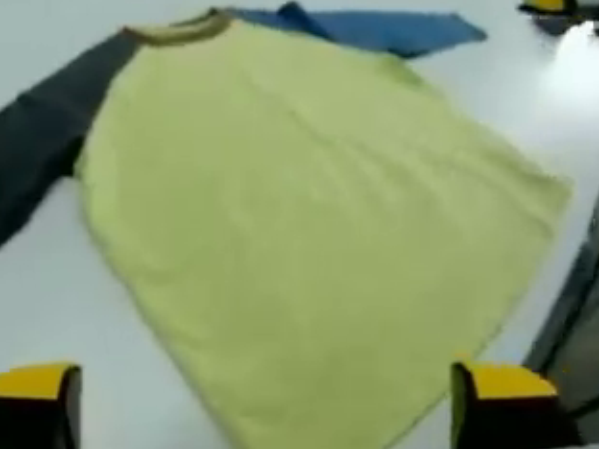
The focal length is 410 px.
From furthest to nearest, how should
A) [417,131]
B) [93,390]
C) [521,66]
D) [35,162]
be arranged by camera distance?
[521,66] → [417,131] → [35,162] → [93,390]

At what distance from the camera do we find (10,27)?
37.4cm

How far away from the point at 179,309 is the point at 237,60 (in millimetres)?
269

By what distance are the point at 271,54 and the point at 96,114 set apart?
0.639ft

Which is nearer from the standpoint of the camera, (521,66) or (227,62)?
(227,62)

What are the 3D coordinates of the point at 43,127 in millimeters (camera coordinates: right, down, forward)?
(-204, -75, 274)

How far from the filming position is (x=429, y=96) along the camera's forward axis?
0.413m

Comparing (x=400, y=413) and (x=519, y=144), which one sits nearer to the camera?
(x=400, y=413)

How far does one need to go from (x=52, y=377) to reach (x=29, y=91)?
1.057 feet

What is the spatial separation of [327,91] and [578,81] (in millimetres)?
560

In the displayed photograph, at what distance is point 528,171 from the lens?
36.3cm

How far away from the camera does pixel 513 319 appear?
25.3cm

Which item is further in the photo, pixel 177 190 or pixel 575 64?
pixel 575 64

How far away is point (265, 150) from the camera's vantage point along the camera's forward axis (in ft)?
1.011

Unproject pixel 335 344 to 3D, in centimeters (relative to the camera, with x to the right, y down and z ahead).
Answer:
(2.0, 6.7, 22.2)

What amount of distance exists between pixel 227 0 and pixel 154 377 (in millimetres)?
485

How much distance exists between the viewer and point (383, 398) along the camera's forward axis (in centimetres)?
20.6

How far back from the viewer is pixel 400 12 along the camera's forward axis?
0.574 m

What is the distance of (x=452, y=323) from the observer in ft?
0.799

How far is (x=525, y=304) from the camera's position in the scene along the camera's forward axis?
0.863 ft

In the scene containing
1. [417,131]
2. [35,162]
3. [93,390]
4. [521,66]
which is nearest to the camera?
[93,390]

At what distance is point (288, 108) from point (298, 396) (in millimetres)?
240

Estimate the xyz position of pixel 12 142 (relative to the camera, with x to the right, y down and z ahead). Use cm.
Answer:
(-22.4, -6.0, 25.9)
